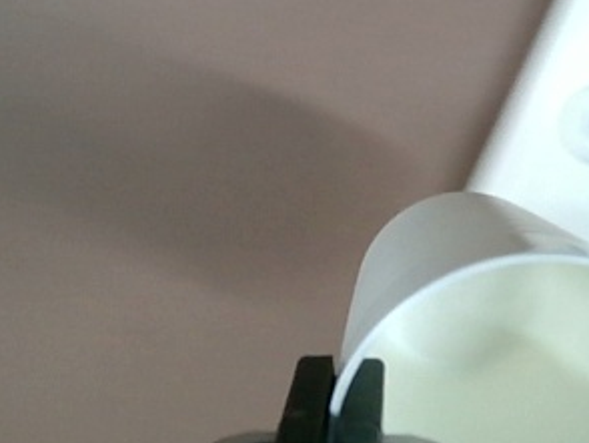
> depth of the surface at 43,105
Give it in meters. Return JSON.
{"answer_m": 0.292}
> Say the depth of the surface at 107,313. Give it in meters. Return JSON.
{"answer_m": 0.312}
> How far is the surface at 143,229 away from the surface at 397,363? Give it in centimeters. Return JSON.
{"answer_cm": 12.2}
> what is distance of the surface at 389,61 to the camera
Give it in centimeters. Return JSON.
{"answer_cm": 27.8}
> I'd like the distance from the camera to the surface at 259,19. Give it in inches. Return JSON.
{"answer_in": 10.9}
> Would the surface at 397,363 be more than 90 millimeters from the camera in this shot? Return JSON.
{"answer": true}
